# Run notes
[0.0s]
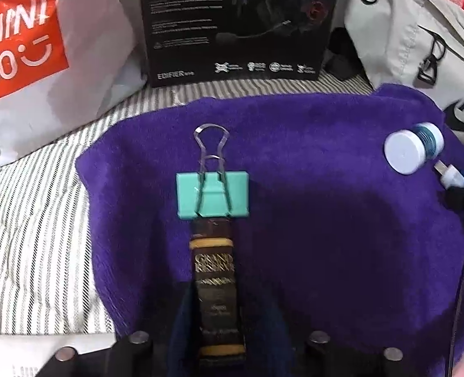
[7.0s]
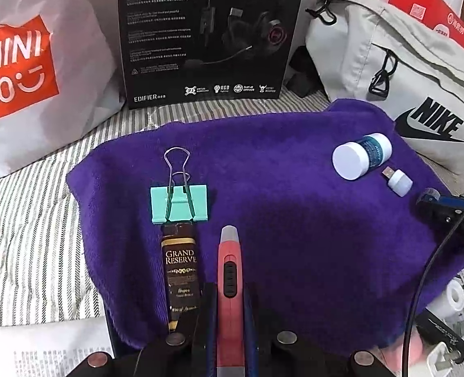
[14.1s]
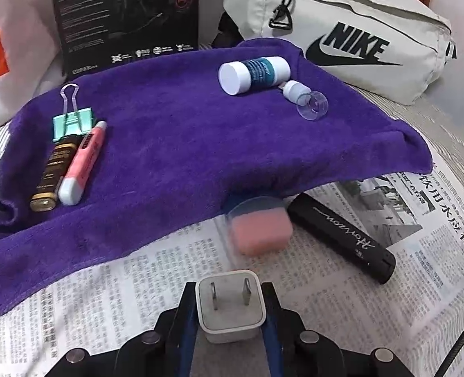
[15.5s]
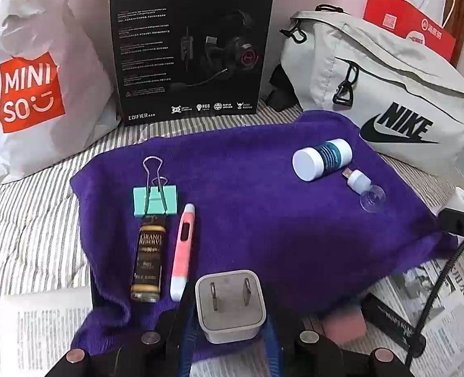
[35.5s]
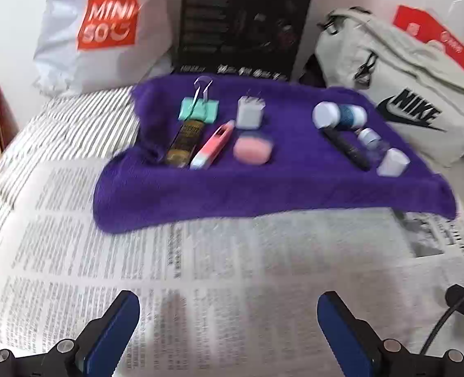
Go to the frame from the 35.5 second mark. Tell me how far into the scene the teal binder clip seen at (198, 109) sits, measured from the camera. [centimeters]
28.0
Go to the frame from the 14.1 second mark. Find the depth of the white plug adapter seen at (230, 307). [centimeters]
9.3
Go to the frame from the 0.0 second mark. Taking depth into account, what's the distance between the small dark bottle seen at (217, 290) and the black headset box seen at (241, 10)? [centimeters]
25.6
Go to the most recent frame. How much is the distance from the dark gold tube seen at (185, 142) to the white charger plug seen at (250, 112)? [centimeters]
8.7
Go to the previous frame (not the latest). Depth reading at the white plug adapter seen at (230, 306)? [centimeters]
9.1
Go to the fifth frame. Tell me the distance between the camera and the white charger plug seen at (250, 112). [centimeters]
27.6
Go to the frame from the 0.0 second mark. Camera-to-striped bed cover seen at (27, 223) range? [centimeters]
15.1
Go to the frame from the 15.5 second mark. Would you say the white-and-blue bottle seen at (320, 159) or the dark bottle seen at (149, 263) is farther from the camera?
white-and-blue bottle
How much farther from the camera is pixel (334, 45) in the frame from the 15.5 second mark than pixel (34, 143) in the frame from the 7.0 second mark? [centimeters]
9.0
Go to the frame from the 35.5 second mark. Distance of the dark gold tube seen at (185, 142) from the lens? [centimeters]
23.5
